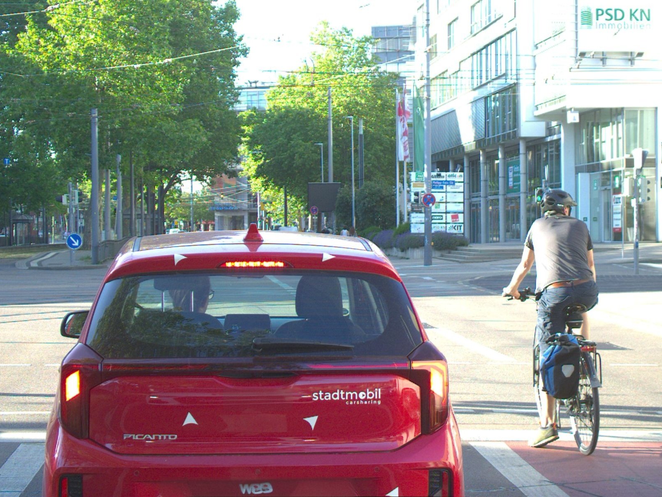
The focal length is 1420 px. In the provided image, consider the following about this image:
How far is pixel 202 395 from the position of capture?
508 centimetres

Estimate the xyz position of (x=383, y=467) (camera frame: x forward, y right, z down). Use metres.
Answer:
(5.12, 0.19, 0.78)

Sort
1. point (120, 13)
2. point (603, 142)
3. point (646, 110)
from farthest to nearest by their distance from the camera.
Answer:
point (603, 142) → point (646, 110) → point (120, 13)

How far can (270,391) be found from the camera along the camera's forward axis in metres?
5.15

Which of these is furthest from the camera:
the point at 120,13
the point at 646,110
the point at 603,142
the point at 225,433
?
the point at 603,142

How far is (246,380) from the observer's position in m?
5.11

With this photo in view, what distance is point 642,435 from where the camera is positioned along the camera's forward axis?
1062 centimetres

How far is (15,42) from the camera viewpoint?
253 ft

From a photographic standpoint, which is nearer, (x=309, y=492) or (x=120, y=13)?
(x=309, y=492)

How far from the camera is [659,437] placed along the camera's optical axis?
34.5ft

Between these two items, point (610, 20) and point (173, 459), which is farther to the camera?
point (610, 20)

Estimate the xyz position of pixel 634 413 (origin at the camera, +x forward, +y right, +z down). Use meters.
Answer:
(11.86, 2.54, 1.37)

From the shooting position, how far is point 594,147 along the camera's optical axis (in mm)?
75270

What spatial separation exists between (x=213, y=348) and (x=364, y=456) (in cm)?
71

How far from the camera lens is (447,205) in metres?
59.9

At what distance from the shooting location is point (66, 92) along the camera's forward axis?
63322 millimetres

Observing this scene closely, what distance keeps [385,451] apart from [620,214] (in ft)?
218

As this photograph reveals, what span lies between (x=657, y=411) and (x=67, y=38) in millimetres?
55408

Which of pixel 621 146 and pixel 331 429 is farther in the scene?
pixel 621 146

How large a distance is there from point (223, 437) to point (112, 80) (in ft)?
189

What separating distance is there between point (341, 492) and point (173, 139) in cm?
6046

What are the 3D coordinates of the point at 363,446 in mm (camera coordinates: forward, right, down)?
(5136, 117, 711)

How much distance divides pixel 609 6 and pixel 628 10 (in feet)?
3.01
